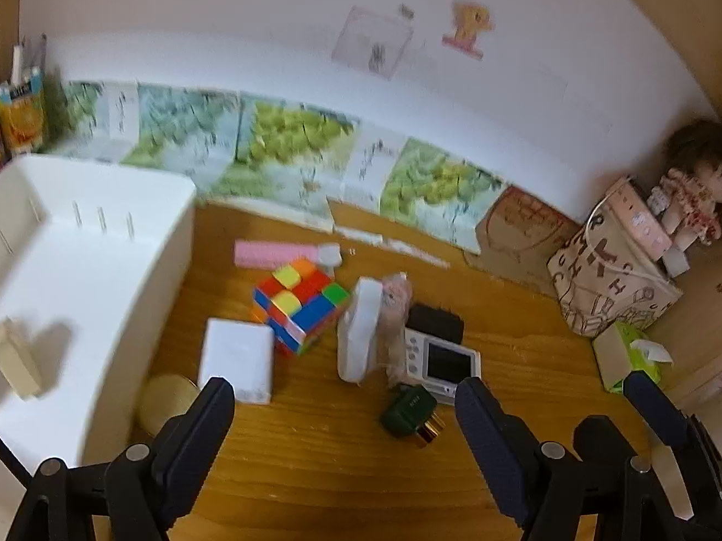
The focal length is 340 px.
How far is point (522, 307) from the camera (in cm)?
42.6
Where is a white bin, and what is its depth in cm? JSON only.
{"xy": [66, 267], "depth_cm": 25.8}
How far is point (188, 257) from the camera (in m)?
0.290
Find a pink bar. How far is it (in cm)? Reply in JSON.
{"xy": [269, 253], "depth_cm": 32.0}
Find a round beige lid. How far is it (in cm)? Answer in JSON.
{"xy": [165, 401], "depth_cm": 21.4}
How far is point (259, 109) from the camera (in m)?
0.367
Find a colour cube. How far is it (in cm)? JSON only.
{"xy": [299, 308], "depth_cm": 25.3}
